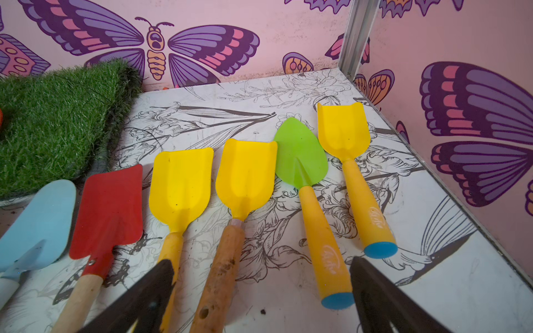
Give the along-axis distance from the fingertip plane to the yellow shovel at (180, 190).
About 0.117 m along the axis.
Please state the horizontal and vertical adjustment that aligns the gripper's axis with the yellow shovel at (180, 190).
You'd move 0.095 m left and 0.034 m down.
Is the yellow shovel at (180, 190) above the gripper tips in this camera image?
Yes.
